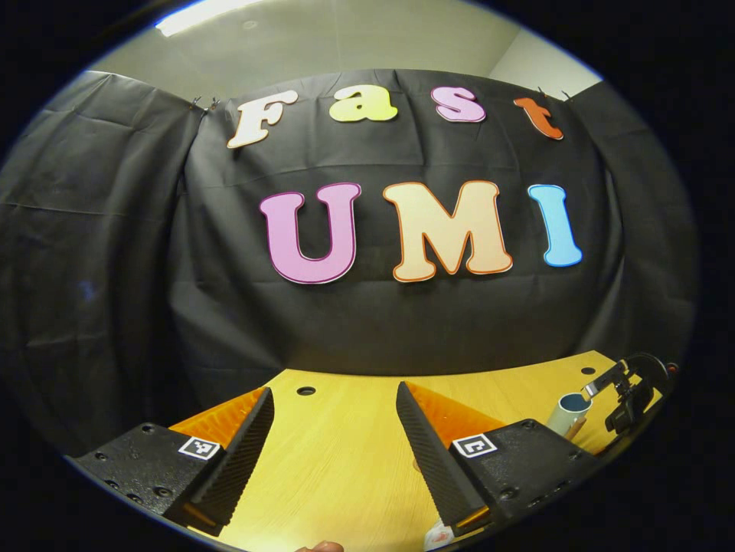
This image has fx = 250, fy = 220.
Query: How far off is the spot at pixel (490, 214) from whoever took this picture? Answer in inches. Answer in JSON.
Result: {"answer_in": 24.2}
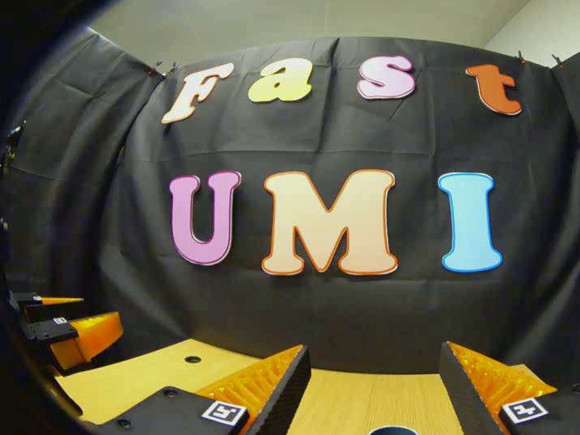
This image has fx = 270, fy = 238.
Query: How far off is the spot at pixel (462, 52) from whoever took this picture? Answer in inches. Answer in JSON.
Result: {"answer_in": 26.0}
